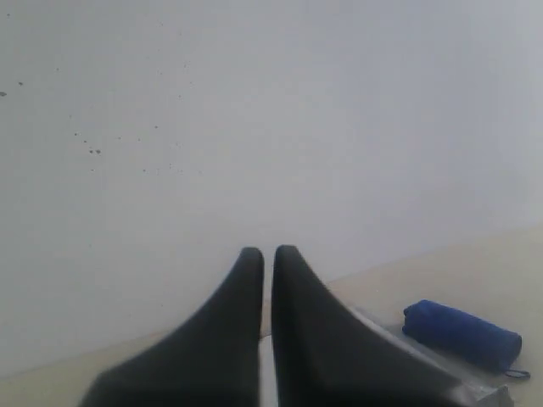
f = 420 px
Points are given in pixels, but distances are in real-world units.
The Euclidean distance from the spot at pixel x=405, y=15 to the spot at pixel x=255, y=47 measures 12.4 inches.
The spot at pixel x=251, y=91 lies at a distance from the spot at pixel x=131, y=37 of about 7.9 inches.
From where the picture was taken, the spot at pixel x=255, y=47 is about 26.6 inches away.
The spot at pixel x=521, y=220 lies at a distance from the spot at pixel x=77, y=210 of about 40.7 inches.
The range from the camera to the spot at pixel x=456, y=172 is 37.3 inches.
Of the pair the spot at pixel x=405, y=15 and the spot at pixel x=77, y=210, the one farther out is the spot at pixel x=405, y=15.
